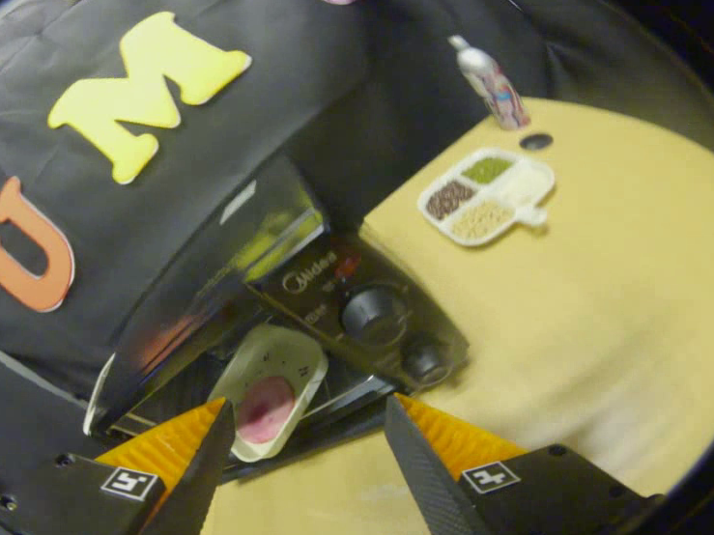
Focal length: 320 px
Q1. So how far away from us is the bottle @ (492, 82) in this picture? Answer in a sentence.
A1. Relative to the camera, the bottle @ (492, 82) sits at a depth of 0.347 metres.

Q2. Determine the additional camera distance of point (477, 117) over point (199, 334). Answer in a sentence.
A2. The depth offset of point (477, 117) relative to point (199, 334) is 0.406 metres.

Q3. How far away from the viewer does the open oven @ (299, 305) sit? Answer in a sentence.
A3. The depth of the open oven @ (299, 305) is 0.150 metres.

